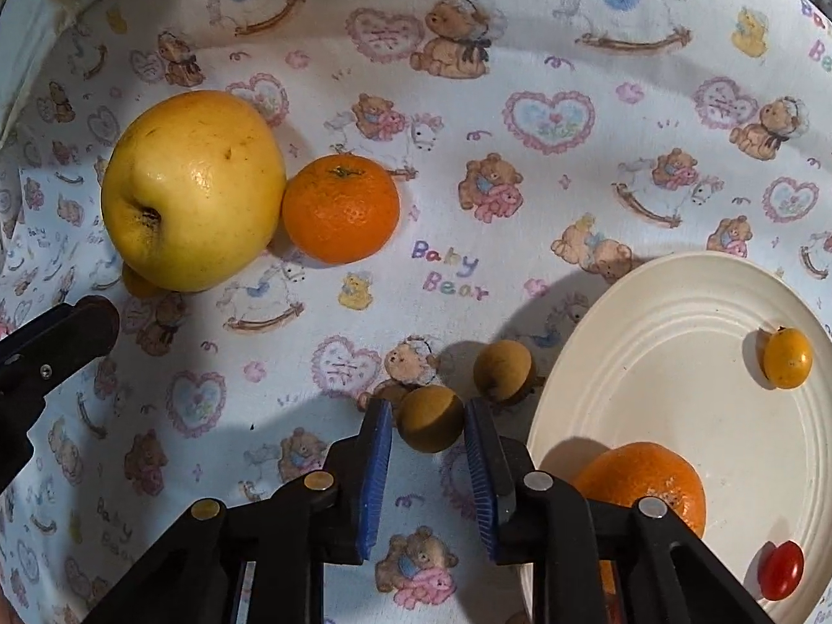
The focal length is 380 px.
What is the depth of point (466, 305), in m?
0.159
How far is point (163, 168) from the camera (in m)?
0.102
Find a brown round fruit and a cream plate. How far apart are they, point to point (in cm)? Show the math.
Brown round fruit: at (431, 418), depth: about 12.1 cm
Cream plate: at (737, 438), depth: about 11.8 cm
Gap across the image: about 13.6 cm
Depth gap = 12.1 - 11.8 = 0.3 cm
Total distance = sqrt(gap across the image^2 + depth gap^2) = sqrt(13.6^2 + 0.3^2) = 13.6 cm
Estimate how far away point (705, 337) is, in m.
0.136
